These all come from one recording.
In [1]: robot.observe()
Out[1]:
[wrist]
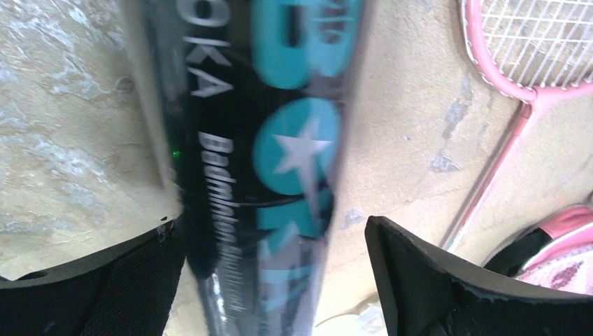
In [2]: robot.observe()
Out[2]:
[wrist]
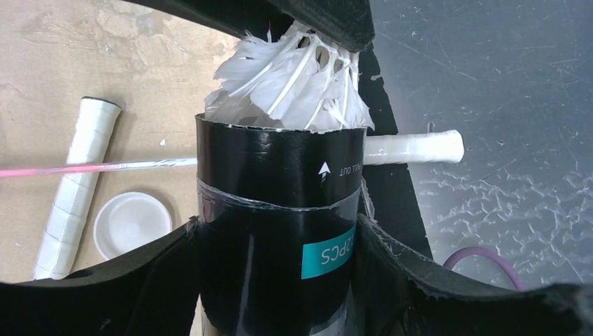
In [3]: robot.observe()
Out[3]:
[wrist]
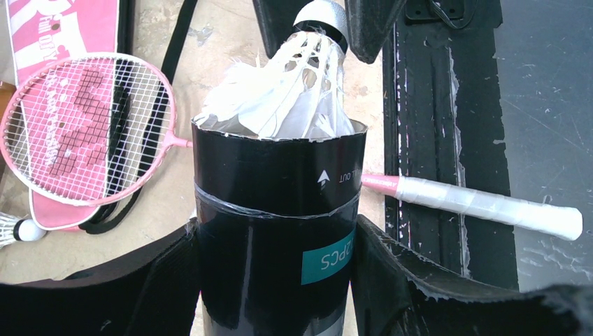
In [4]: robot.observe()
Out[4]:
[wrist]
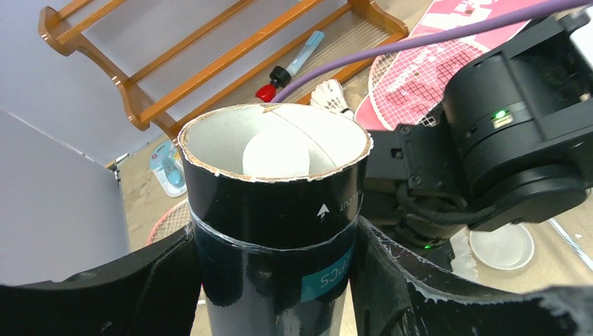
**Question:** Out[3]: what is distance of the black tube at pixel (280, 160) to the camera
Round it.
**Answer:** 9 centimetres.

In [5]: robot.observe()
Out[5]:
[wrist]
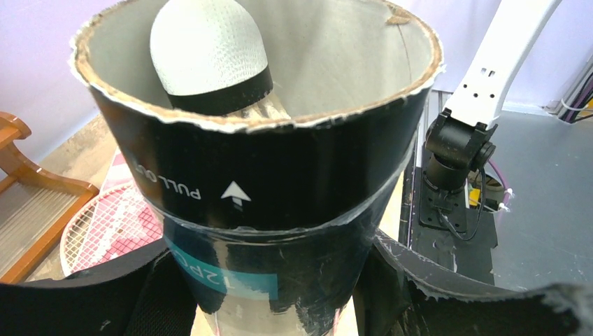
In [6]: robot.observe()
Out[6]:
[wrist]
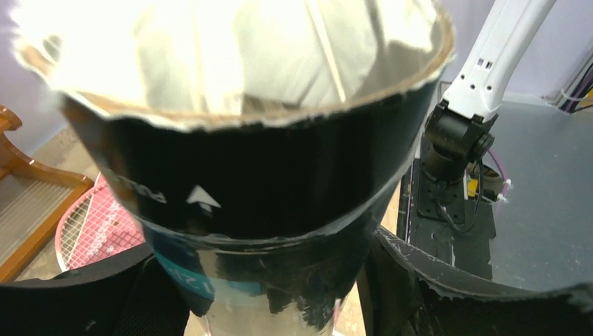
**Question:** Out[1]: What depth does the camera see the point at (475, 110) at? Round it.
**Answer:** 18 centimetres.

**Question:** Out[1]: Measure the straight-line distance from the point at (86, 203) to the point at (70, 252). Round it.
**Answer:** 4 centimetres.

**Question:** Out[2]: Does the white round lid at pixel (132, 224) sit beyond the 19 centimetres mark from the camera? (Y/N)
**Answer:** Y.

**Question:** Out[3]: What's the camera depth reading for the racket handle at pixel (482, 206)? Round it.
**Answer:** 28 centimetres.

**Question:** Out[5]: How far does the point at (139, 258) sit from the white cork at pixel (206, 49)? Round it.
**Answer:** 6 centimetres.

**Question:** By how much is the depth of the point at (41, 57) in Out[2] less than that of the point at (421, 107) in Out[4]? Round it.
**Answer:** 18 centimetres.

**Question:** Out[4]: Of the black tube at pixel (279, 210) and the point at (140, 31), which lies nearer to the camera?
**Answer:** The black tube at pixel (279, 210).

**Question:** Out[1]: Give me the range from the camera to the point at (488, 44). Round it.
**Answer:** 15 centimetres.

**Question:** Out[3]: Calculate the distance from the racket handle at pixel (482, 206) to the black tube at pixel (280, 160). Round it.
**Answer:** 27 centimetres.

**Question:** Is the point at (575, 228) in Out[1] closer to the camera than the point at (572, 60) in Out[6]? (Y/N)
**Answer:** Y.

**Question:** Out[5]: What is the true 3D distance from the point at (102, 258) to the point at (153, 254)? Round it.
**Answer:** 42 centimetres.

